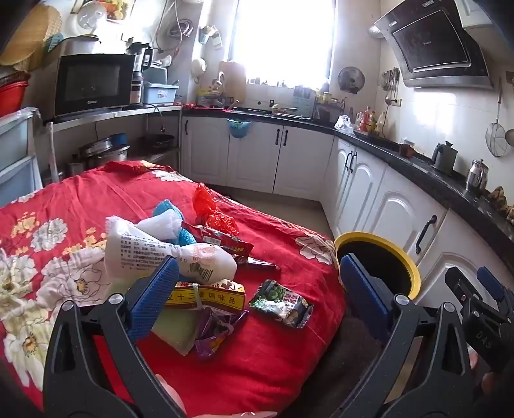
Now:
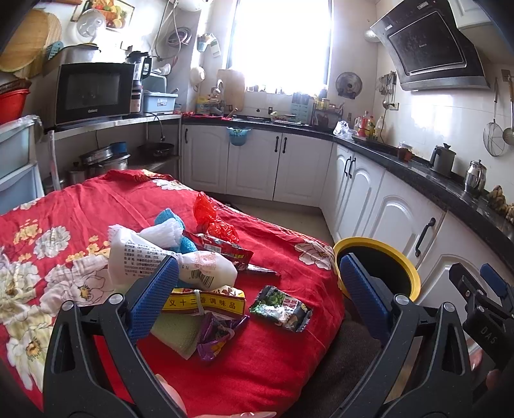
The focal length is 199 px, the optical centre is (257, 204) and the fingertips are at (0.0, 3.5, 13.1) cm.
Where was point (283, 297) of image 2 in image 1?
[283, 292]
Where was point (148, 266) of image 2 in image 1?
[145, 259]
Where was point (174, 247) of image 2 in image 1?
[172, 239]
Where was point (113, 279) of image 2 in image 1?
[109, 273]
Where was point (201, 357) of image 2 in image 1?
[199, 354]
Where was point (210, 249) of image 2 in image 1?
[210, 241]
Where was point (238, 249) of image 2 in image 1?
[238, 241]
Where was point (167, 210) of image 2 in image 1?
[166, 201]
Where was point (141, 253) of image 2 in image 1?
[138, 245]
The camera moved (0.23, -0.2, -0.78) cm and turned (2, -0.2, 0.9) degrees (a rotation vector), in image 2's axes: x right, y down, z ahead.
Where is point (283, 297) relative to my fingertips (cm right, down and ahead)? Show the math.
Same point in image 1: (283, 292)
Lens distortion: small
With the camera's turn undone = (283, 292) rotated by (-2, 0.2, -0.9) degrees = (286, 300)
Parallax in x = 286 - 283 = 3 px, too small to triangulate
Estimated depth ≈ 24.2 cm
Right of the camera ≈ 3.5 cm
Down from the camera ≈ 12.4 cm
From the fingertips = (right, down, depth) - fingertips = (3.5, 12.4, 24.2) - (0.0, 3.5, 13.1) = (3.5, 8.9, 11.1) cm
If I closed now, would that point be between the fingertips? no
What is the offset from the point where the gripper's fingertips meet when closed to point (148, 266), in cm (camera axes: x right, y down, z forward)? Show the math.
Same point in image 1: (145, 259)
Lens distortion: too large to triangulate
Estimated depth ≈ 18.8 cm
Right of the camera ≈ -11.9 cm
Down from the camera ≈ 6.8 cm
From the fingertips = (right, down, depth) - fingertips = (-11.9, 6.8, 18.8) - (0.0, 3.5, 13.1) = (-11.9, 3.3, 5.7) cm
If I closed now, would that point be between the fingertips? no
